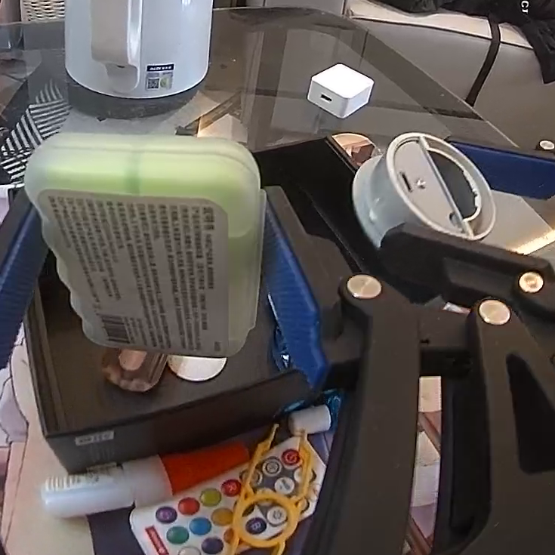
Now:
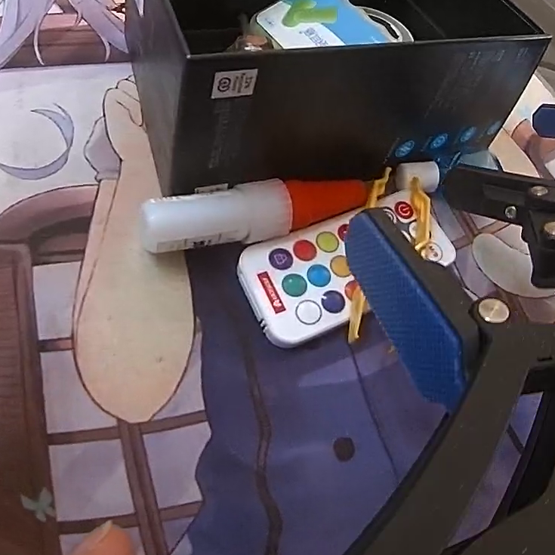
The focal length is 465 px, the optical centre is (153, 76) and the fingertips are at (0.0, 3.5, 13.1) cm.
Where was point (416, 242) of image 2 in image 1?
[296, 492]
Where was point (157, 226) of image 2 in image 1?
[52, 506]
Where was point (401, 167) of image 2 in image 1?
[291, 417]
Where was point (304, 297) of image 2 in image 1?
[186, 544]
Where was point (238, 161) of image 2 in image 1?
[119, 455]
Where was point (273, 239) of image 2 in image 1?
[159, 501]
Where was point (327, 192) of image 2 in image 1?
[209, 458]
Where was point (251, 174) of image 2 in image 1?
[135, 455]
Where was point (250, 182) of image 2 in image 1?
[134, 460]
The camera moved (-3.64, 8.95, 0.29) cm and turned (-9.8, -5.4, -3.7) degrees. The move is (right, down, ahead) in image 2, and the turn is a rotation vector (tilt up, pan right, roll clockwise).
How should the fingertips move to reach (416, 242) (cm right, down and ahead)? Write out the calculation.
Same point in image 1: (296, 492)
Lens distortion: too large to triangulate
Estimated depth ≈ 14.5 cm
Right of the camera ≈ 9.8 cm
Down from the camera ≈ 6.2 cm
Offset = (right, down, depth) - fingertips = (9.8, 6.2, 14.5) - (0.0, 3.5, 13.1) = (9.8, 2.7, 1.4) cm
If I closed now, would that point be between the fingertips? no
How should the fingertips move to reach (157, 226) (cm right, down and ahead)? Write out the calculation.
Same point in image 1: (52, 506)
Lens distortion: too large to triangulate
Estimated depth ≈ 13.9 cm
Right of the camera = (x - centre x) × depth / focal length = (157 - 153) × 13.9 / 465 = 0.1 cm
Down from the camera = (y - centre y) × depth / focal length = (226 - 76) × 13.9 / 465 = 4.5 cm
Offset = (right, down, depth) - fingertips = (0.1, 4.5, 13.9) - (0.0, 3.5, 13.1) = (0.1, 1.0, 0.8) cm
If I closed now, would that point be between the fingertips? maybe
